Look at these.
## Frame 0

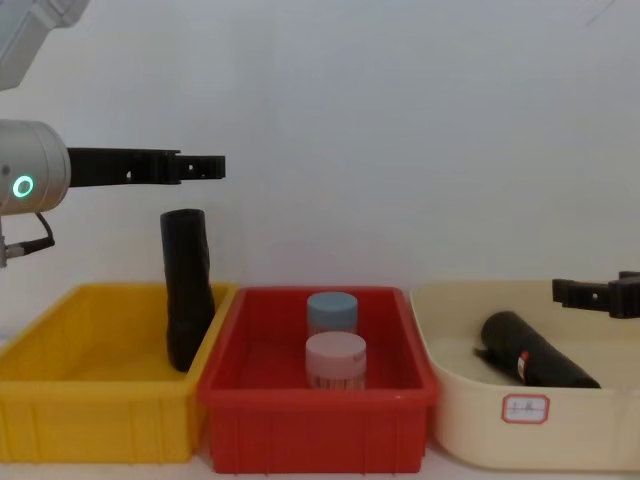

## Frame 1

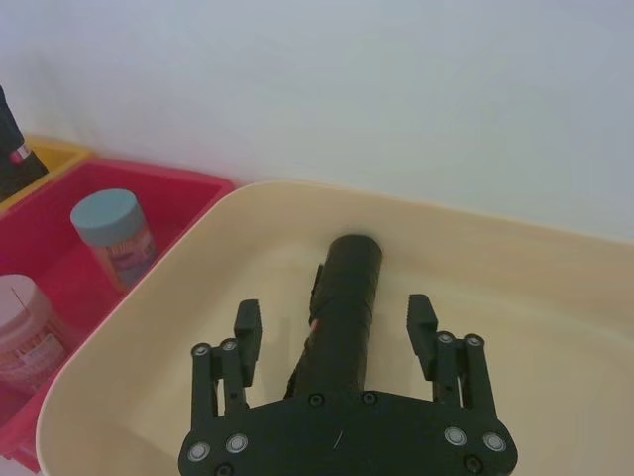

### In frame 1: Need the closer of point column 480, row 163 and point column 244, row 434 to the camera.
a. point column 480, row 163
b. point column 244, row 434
b. point column 244, row 434

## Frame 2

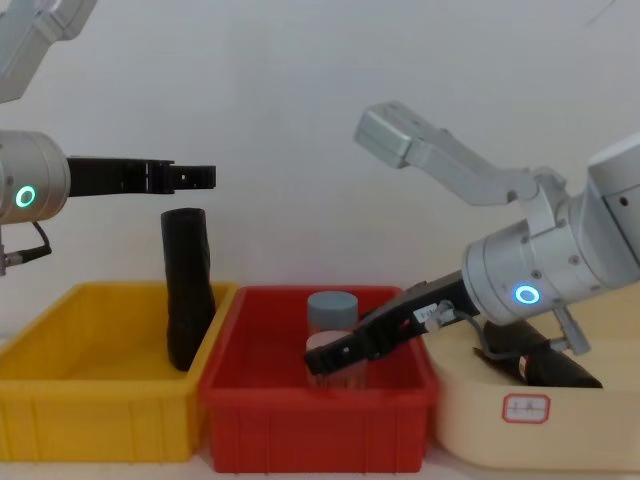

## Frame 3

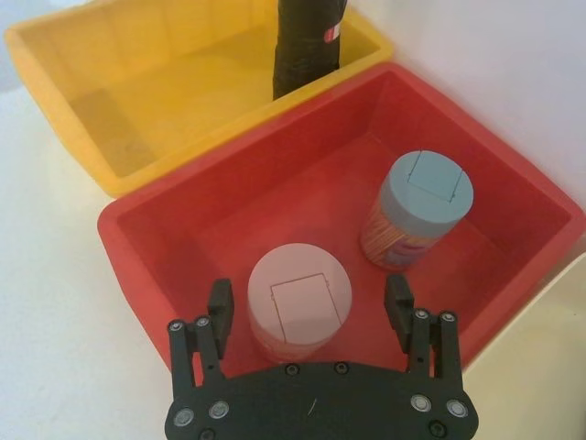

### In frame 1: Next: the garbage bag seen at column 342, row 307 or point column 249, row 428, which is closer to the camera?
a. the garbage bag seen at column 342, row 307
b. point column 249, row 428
b. point column 249, row 428

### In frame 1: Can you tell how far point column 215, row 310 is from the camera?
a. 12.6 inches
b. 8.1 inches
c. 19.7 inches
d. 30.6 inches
a. 12.6 inches

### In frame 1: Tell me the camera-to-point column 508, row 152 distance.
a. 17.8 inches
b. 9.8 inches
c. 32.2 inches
b. 9.8 inches

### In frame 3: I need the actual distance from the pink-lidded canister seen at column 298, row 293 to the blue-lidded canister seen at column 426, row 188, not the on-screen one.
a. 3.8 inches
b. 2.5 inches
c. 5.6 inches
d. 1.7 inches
a. 3.8 inches

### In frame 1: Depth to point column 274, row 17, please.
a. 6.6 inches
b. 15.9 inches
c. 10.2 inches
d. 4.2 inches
c. 10.2 inches

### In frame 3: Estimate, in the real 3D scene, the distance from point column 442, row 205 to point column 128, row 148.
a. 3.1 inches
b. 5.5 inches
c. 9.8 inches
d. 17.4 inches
c. 9.8 inches

